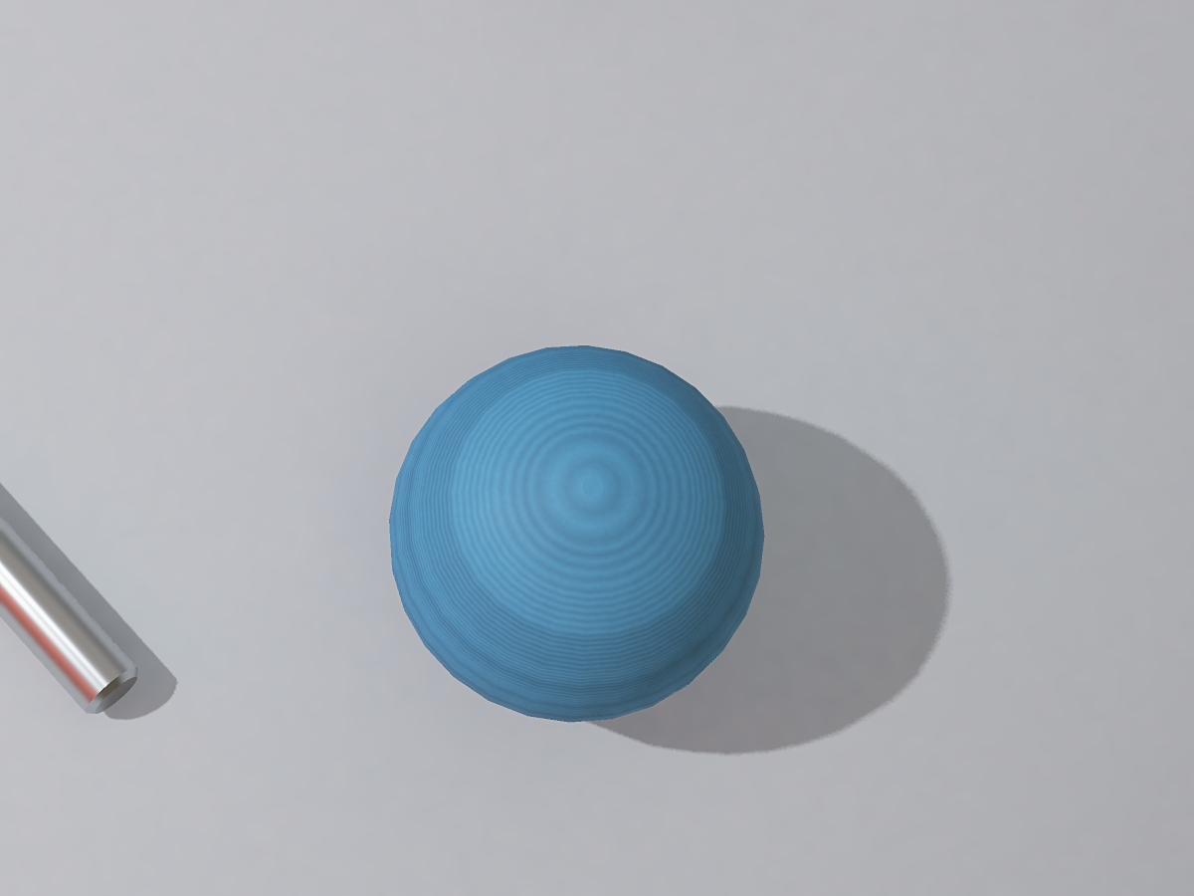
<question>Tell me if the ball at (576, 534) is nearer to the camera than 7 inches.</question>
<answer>Nope.</answer>
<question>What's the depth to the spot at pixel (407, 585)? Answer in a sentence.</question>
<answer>Seen from the camera, the spot at pixel (407, 585) lies at a depth of 11.3 inches.</answer>
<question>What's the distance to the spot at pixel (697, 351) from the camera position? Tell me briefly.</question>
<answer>The depth at the spot at pixel (697, 351) is 13.3 inches.</answer>
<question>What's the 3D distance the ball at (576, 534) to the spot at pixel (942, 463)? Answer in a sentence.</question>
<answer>distance from the ball at (576, 534) to the spot at pixel (942, 463) is roughly 3.6 inches</answer>
